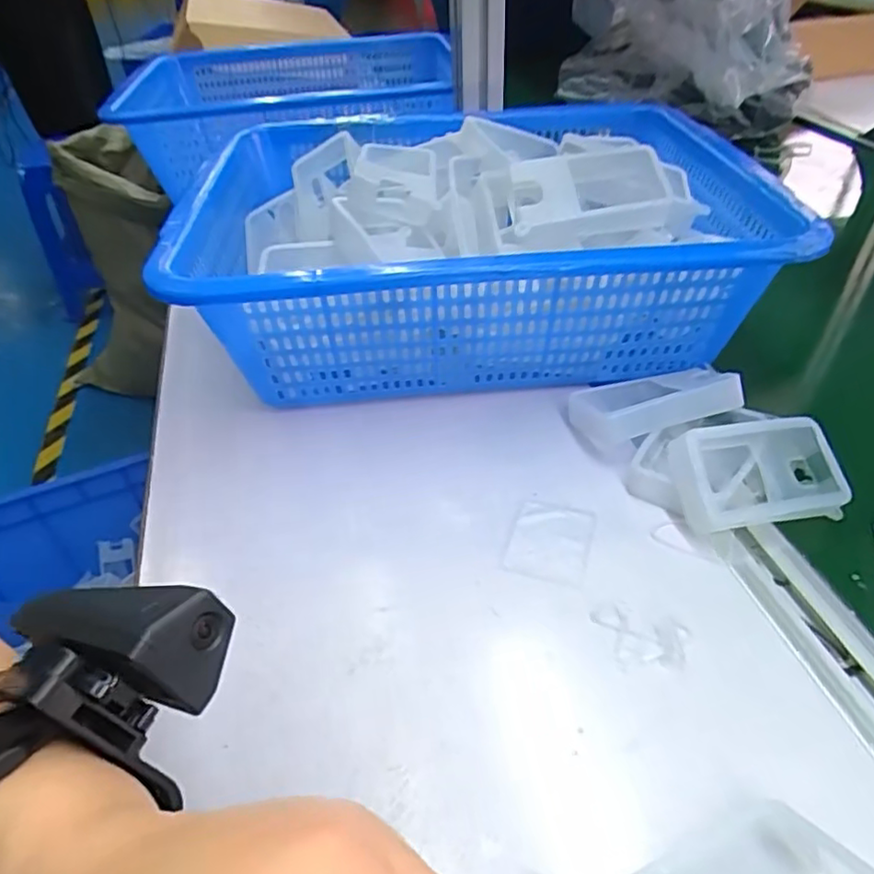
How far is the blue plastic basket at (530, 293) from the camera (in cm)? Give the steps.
Edge pixels: (145, 276), (830, 225)
Actual size ≈ 51.1 cm
Size in pixels = √((830 - 145)² + (276 - 225)²) = 687 px
Focal length ≈ 620 px
Distance from the camera = focal length × actual size / size in pixels = 620 × 51.1 / 687 = 46.1 cm
